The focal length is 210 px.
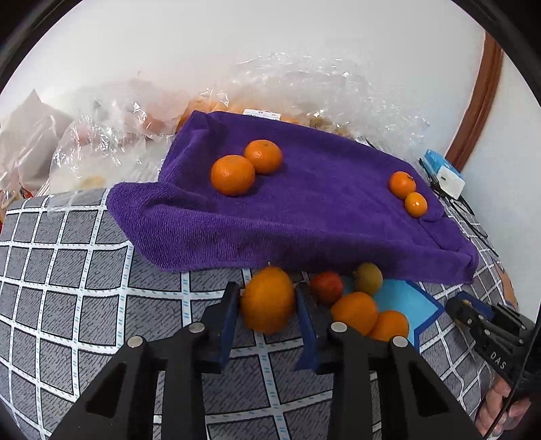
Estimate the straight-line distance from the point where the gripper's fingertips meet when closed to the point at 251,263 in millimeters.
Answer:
19

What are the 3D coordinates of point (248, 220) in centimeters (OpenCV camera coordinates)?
(-1.1, -0.8, 12.1)

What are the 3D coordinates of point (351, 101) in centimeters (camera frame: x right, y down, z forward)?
(16.1, -25.4, 31.3)

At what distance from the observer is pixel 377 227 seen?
0.20 m

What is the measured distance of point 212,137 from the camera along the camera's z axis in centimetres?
21.0

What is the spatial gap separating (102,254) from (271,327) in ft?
0.43

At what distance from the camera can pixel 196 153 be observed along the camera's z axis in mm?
173

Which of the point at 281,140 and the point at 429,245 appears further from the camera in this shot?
the point at 281,140

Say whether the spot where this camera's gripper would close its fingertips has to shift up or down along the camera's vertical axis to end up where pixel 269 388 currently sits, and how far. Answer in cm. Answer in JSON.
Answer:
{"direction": "down", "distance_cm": 5.1}

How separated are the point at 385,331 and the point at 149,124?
30.3 centimetres

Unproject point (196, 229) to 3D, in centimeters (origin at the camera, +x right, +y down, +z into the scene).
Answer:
(-4.0, -0.3, 11.3)

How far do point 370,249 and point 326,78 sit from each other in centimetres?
34.5

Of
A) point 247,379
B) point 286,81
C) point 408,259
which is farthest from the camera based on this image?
point 286,81

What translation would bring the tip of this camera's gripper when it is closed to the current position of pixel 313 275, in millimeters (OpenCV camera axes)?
(34, -5, 16)

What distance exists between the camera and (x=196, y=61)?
266 millimetres

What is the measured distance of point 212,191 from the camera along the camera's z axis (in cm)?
17.6

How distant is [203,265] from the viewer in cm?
13.0

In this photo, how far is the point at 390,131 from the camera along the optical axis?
336 millimetres

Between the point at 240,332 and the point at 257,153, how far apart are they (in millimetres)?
162

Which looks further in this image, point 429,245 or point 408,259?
point 429,245

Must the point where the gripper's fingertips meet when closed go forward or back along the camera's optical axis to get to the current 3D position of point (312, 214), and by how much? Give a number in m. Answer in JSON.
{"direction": "forward", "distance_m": 0.057}

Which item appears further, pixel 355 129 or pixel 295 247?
pixel 355 129

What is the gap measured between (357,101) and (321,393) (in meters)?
0.44

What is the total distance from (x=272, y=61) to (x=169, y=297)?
13.58 inches

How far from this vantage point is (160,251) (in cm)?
11.5

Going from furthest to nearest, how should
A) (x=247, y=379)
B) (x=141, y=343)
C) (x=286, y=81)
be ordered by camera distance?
1. (x=286, y=81)
2. (x=247, y=379)
3. (x=141, y=343)

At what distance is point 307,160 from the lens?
259 millimetres
